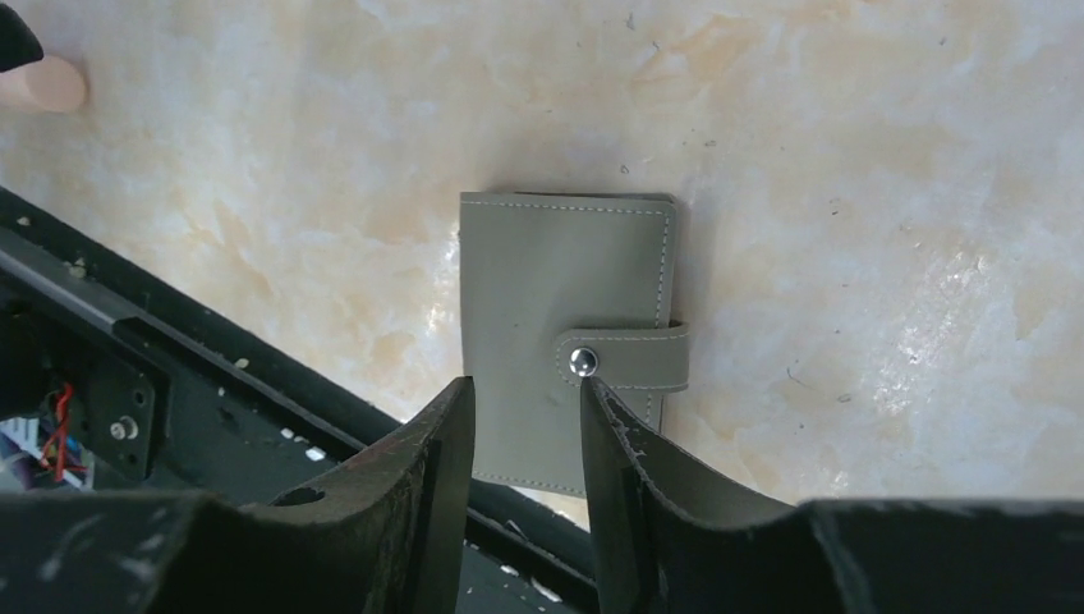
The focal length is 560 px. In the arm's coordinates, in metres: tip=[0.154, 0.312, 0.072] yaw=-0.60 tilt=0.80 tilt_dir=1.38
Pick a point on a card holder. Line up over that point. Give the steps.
Card holder: at (566, 255)
Where the gripper would land: (571, 357)
Gap right in the picture ≈ -0.003 m
Gap up in the picture ≈ 0.033 m
Picture right, in the arm's axes = (cos(yaw), sin(yaw)) = (cos(-0.60), sin(-0.60)) = (0.825, -0.565)
Picture up, in the arm's axes = (-sin(yaw), cos(yaw)) = (0.565, 0.825)
Move = gap right · picture right + gap up · picture up = -0.003 · (0.825, -0.565) + 0.033 · (0.565, 0.825) = (0.016, 0.029) m
Target = tip + move = (0.154, 0.312) + (0.016, 0.029) = (0.170, 0.341) m
Distance to move = √(0.016² + 0.029²) = 0.033 m
Already lined up (within 0.02 m)? 0.033 ≥ 0.02, so no
